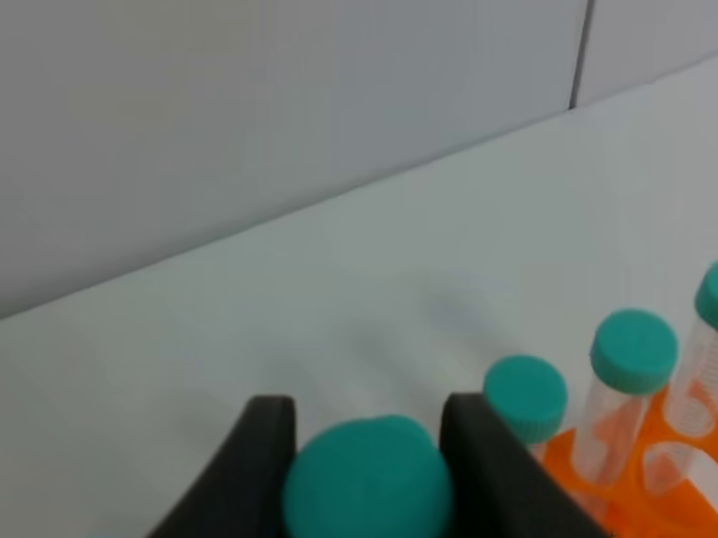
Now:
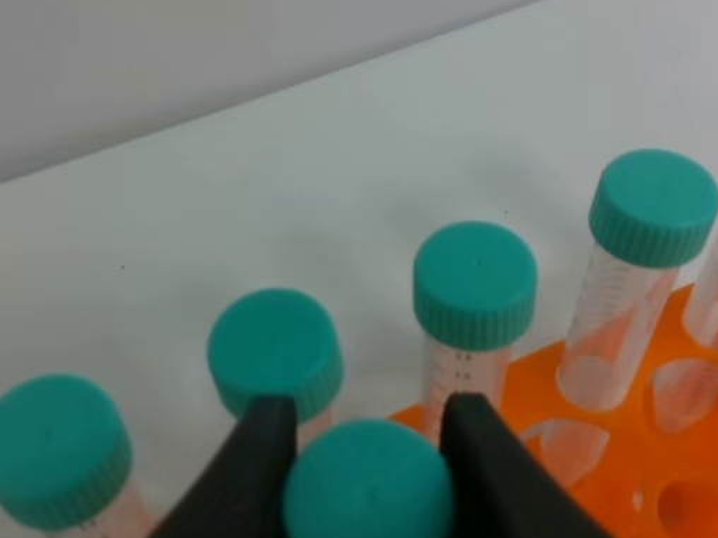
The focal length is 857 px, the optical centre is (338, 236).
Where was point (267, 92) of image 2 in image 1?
[243, 218]
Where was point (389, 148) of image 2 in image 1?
[347, 276]
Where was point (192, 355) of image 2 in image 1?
[175, 469]
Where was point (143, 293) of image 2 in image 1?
[133, 411]
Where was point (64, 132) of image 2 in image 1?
[64, 260]
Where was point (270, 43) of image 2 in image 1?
[245, 179]
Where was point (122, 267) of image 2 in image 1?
[114, 387]
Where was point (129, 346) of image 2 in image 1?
[120, 461]
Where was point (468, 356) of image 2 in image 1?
hidden
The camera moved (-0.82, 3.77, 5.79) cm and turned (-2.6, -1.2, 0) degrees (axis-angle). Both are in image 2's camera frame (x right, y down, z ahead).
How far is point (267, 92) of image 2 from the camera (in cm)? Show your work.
In image 1: (243, 218)
Lens distortion: small
With the camera's turn undone = (243, 218) rotated by (2.6, 1.2, 0) degrees = (261, 179)
Shift in y = 179 − 92 = 87 px
Pixels from centre = 179 − 236 = -57 px
Depth = (focal length × move down − pixels from centre × move ahead) / shift = (857 × 3.77 − (-57) × 5.79) / 87 = (3230.89 − (-330.03)) / 87 = 3560.92 / 87 = 40.9 cm
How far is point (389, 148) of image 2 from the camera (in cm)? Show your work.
In image 1: (347, 276)
Lens distortion: small
With the camera's turn undone = (347, 276) rotated by (2.6, 1.2, 0) degrees = (365, 237)
Shift in y = 237 − 148 = 89 px
Pixels from centre = 237 − 236 = 1 px
Depth = (focal length × move down − pixels from centre × move ahead) / shift = (857 × 3.77 − 1 × 5.79) / 89 = (3230.89 − 5.79) / 89 = 3225.1 / 89 = 36.2 cm
